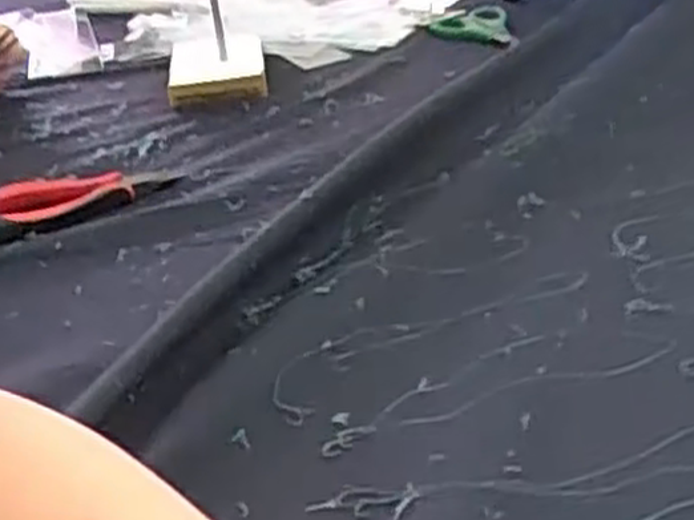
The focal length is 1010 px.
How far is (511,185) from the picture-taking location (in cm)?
54.2

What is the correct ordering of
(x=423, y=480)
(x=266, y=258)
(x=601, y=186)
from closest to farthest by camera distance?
(x=423, y=480)
(x=266, y=258)
(x=601, y=186)

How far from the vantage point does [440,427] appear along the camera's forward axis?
38.3 cm

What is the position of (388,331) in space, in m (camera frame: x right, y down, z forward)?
(0.018, 0.031, 0.442)

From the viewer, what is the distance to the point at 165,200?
574 mm

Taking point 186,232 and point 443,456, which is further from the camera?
point 186,232

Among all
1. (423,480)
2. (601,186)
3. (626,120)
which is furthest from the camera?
(626,120)

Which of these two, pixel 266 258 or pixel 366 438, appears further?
pixel 266 258

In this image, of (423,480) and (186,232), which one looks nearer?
(423,480)

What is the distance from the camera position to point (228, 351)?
1.425 ft

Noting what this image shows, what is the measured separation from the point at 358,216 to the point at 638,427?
20.1 cm

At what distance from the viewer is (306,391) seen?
40.8 centimetres

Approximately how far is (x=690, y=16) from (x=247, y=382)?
45.9cm

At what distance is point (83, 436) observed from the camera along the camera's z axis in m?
0.295

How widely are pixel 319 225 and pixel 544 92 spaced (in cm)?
21.1

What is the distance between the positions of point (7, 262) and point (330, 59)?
34.7 cm

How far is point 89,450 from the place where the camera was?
290 millimetres

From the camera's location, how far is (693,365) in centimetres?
41.0

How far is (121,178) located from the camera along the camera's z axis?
58.2cm

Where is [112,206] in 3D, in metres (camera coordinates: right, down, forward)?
(-0.134, -0.030, 0.565)

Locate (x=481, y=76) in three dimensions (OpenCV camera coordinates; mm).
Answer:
(87, -119, 656)

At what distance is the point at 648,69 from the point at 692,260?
224mm

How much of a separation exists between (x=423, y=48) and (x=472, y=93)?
0.440 feet
